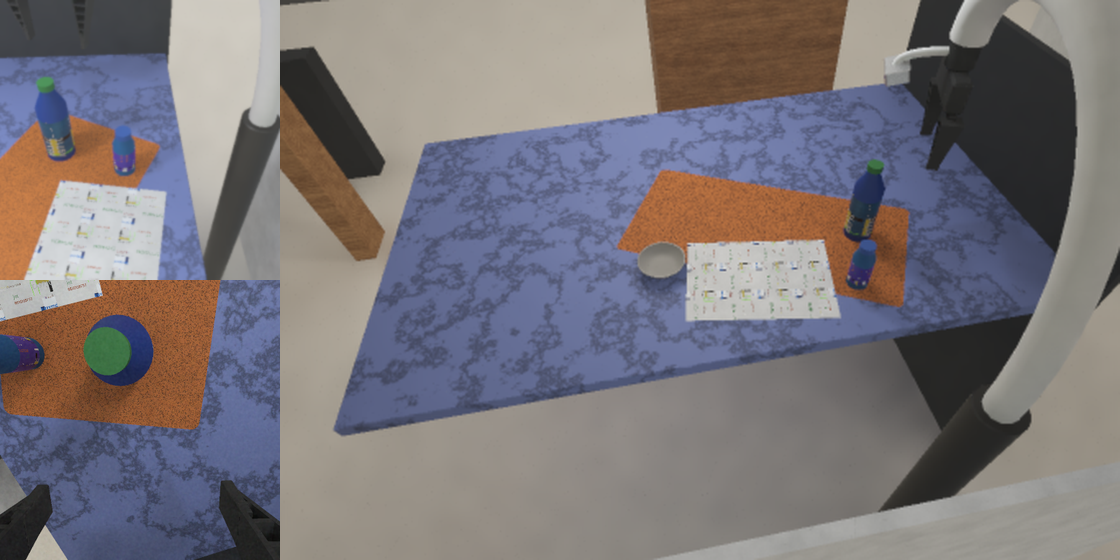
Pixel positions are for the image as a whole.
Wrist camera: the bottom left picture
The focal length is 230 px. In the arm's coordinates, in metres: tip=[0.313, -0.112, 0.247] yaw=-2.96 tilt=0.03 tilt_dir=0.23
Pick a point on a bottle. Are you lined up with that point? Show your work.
Bottle: pixel (116, 350)
Where the gripper would land: (146, 413)
Error right in the image ~ -0.012 m
Error up in the image ~ 0.091 m
Image right, in the arm's axes = (cos(yaw), sin(yaw)) = (cos(-2.96), sin(-2.96)) = (-0.984, -0.181)
Image up, in the arm's axes = (-sin(yaw), cos(yaw)) = (0.181, -0.984)
Move = error right * image right + error up * image up = -0.012 * (-0.984, -0.181) + 0.091 * (0.181, -0.984) = (0.028, -0.087) m
Target = tip + move = (0.313, -0.112) + (0.028, -0.087) = (0.341, -0.199) m
Distance to move = sqrt(0.028**2 + (-0.087)**2) = 0.091 m
Lined up (within 0.02 m)? 0.091 >= 0.02, so no
